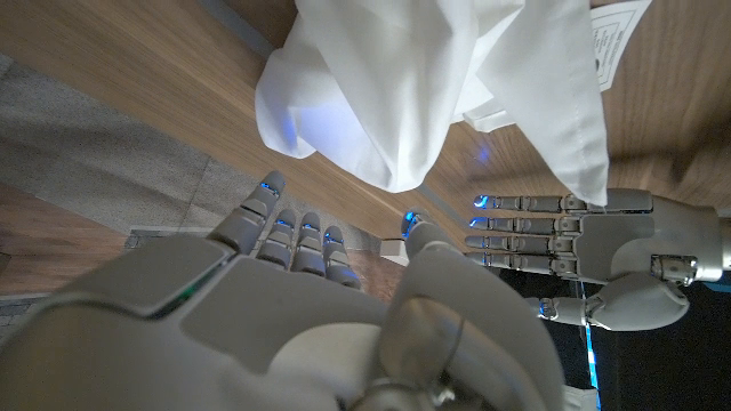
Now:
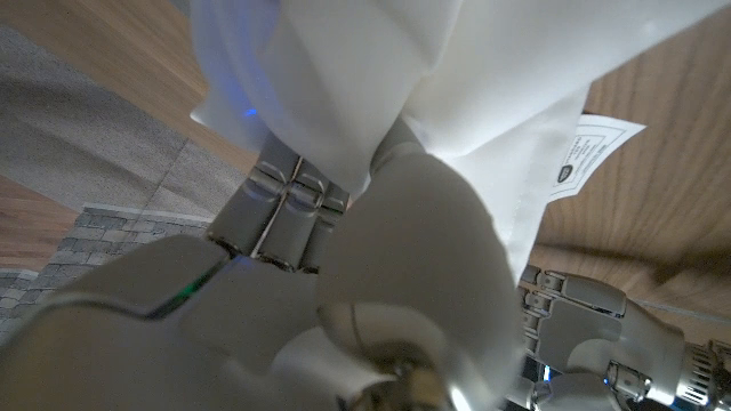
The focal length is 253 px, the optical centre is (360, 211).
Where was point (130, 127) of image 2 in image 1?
[160, 154]
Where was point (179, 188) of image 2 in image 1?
[208, 204]
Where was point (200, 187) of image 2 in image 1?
[225, 201]
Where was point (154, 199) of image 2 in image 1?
[188, 216]
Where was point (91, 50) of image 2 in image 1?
[130, 83]
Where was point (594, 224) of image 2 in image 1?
hidden
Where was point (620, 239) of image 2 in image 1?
[618, 136]
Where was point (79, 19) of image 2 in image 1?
[123, 53]
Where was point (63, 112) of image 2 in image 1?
[105, 148]
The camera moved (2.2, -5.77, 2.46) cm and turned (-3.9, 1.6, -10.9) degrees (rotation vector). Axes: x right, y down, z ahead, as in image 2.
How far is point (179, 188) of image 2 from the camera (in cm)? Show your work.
Same point in image 1: (208, 204)
Lens distortion: small
Corrected for the turn = (208, 204) rotated by (3.9, -1.6, 10.9) degrees = (203, 156)
Parallax in y = 156 - 188 = -32 px
Pixels from centre = 156 - 211 = -55 px
Depth = (focal length * move down - pixels from centre * move ahead) / parallax = (253 * (-5.77) - (-55) * 2.46) / (-32) = (-1459.81 - (-135.3)) / (-32) = -1324.51 / (-32) = 41.4 cm
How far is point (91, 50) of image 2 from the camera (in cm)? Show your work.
Same point in image 1: (130, 83)
Lens distortion: small, but non-square pixels can throw off triangulation
Estimated depth ≈ 24.6 cm
